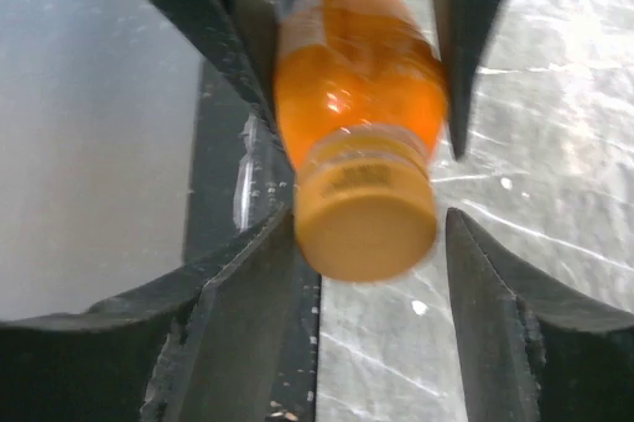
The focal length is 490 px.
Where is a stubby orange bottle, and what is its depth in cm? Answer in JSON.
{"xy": [360, 104], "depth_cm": 14.5}
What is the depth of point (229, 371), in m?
0.089
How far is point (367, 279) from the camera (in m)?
0.143
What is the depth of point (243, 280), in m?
0.097
